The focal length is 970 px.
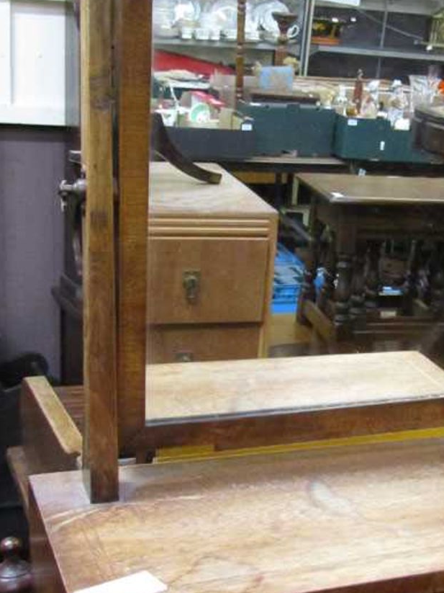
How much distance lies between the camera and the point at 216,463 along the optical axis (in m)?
0.97

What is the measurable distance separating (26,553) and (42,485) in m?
0.22

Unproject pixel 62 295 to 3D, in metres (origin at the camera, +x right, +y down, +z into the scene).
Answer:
(-0.37, 0.00, 2.32)

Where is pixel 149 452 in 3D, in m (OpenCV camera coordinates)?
(-0.07, 0.15, 0.96)

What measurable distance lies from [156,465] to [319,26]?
616 mm

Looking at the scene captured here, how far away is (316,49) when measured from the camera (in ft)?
5.00

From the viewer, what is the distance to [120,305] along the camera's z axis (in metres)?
0.86

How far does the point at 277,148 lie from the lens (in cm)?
117

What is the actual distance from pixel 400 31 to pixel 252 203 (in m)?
0.24

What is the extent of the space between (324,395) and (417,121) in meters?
0.35

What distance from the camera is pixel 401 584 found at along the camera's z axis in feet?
2.48

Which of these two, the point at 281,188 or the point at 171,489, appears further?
the point at 281,188

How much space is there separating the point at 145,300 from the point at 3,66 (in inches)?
61.5

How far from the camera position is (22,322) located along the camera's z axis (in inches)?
95.6

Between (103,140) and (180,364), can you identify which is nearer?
(103,140)

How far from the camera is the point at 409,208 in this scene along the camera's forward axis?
1.09m

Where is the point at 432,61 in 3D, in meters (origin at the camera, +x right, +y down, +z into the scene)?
(0.23, -0.26, 1.05)

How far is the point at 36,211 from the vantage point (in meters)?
2.39

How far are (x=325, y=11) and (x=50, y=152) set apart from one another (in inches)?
53.9

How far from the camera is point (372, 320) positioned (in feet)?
3.62
